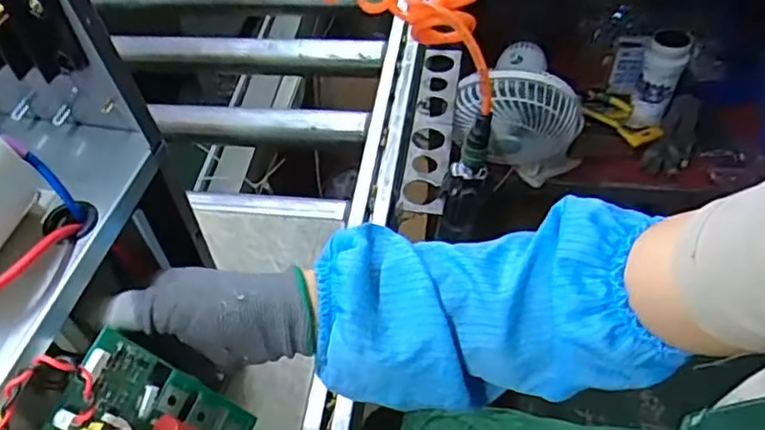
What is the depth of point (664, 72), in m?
1.115
